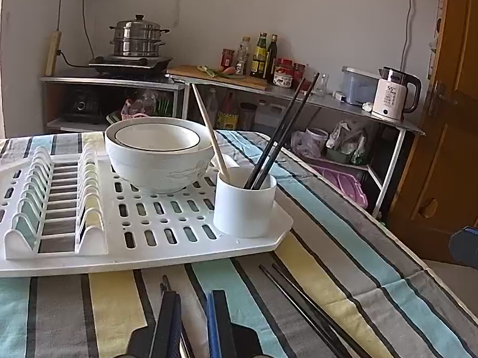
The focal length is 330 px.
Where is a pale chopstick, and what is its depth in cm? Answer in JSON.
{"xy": [220, 159], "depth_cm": 37.5}
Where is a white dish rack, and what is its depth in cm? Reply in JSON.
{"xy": [46, 214], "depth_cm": 37.2}
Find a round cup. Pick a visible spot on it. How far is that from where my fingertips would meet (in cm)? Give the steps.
Where the fingertips would meet: at (196, 301), depth ≈ 13.1 cm
Round cup: at (243, 212), depth ≈ 35.1 cm
Ahead = object depth - fingertip depth = 35.1 - 13.1 = 22.0 cm
Right of the fingertips ≈ 5.0 cm
Down from the fingertips ≈ -3.9 cm
Total distance = sqrt(ahead^2 + right^2 + down^2) = sqrt(22.0^2 + 5.0^2 + (-3.9)^2) = 22.9 cm
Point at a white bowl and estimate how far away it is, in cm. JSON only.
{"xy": [158, 157], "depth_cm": 37.9}
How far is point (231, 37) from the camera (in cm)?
158.5
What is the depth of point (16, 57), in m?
1.18
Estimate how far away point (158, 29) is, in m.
1.41
